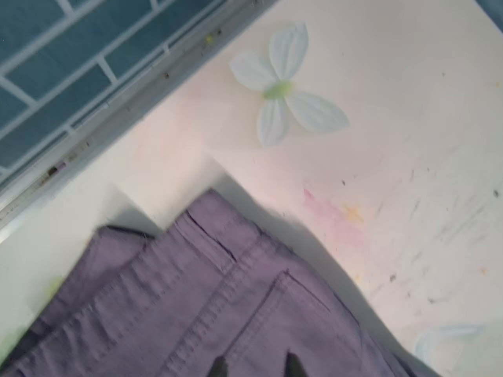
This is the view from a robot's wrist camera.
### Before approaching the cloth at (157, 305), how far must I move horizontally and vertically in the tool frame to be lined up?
left 7.5 cm, down 6.5 cm

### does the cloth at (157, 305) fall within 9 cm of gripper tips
no

